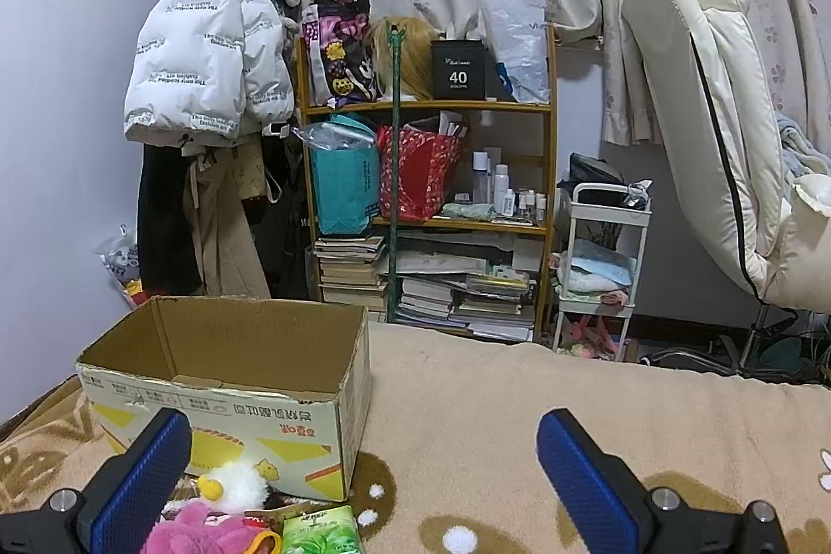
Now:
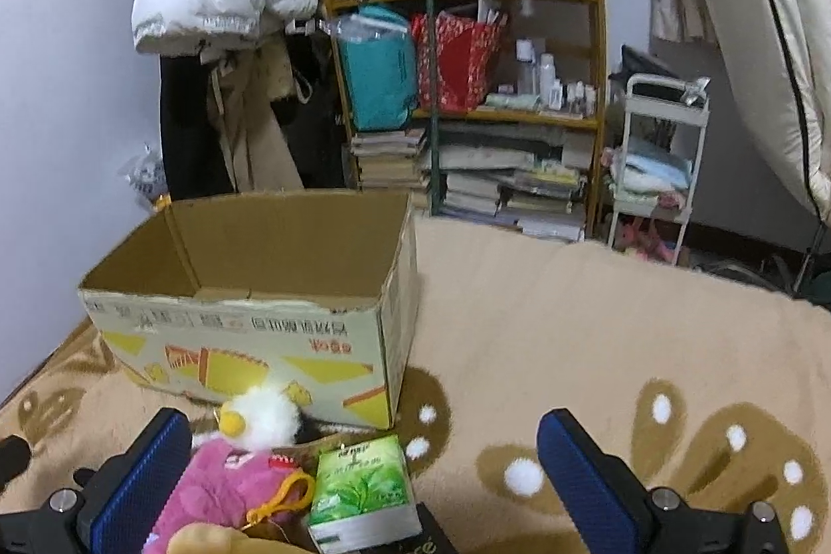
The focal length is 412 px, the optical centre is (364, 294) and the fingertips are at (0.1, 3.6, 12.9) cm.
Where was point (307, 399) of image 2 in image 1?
[275, 475]
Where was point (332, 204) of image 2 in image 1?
[299, 312]
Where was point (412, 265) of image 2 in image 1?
[365, 367]
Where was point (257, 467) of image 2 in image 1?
[233, 525]
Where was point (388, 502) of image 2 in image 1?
[344, 551]
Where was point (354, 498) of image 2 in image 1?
[315, 549]
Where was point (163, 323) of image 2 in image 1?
[155, 402]
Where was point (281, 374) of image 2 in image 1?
[254, 452]
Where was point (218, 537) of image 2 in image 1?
out of view
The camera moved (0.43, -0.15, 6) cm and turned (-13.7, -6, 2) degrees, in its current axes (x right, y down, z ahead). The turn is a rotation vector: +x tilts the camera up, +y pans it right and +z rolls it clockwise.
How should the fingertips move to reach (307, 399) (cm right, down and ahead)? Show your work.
In image 1: (275, 475)
Lens distortion: too large to triangulate
Depth ~ 27.3 cm
Right of the camera ~ -3.9 cm
Down from the camera ~ 7.2 cm
Offset = (right, down, depth) - fingertips = (-3.9, 7.2, 27.3) - (0.1, 3.6, 12.9) = (-4.0, 3.6, 14.4) cm
Between the fingers? no
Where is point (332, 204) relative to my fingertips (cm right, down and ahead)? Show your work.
In image 1: (299, 312)
Lens distortion: too large to triangulate
Depth ~ 33.4 cm
Right of the camera = (x - centre x) * depth / focal length = (332 - 364) * 33.4 / 412 = -2.6 cm
Down from the camera = (y - centre y) * depth / focal length = (204 - 294) * 33.4 / 412 = -7.3 cm
Offset = (right, down, depth) - fingertips = (-2.6, -7.3, 33.4) - (0.1, 3.6, 12.9) = (-2.7, -10.9, 20.5) cm
Between the fingers? no
